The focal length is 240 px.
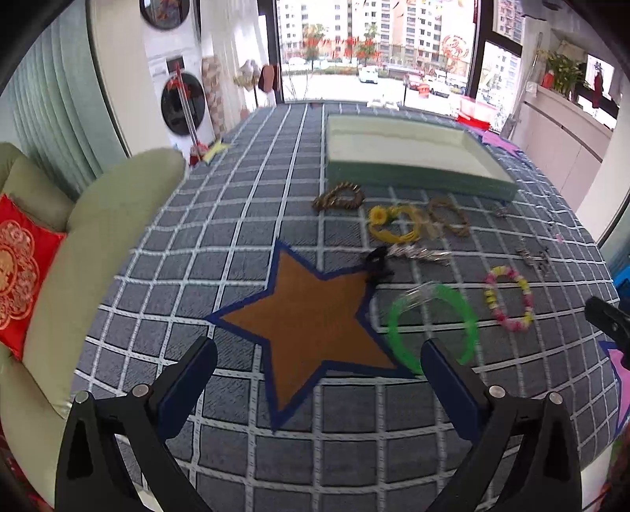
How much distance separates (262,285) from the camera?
200 mm

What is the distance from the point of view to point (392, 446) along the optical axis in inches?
4.77

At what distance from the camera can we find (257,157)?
13.56 inches

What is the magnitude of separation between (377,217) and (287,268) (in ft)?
0.339

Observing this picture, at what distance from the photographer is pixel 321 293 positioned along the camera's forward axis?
7.64 inches

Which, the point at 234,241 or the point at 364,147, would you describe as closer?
the point at 234,241

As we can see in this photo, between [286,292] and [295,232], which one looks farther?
[295,232]

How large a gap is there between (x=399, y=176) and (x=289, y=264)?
0.572ft

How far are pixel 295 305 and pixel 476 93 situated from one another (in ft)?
7.961

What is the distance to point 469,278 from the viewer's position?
0.197 meters

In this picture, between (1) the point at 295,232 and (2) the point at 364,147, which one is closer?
(1) the point at 295,232

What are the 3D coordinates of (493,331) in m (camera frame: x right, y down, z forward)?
(0.151, 0.053, 0.163)

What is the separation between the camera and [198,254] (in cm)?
22.4

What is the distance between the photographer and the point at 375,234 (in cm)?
22.9

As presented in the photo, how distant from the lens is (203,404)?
0.455 ft

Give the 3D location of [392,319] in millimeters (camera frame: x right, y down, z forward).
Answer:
(54, 36, 168)

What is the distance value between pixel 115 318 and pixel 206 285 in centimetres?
11.0
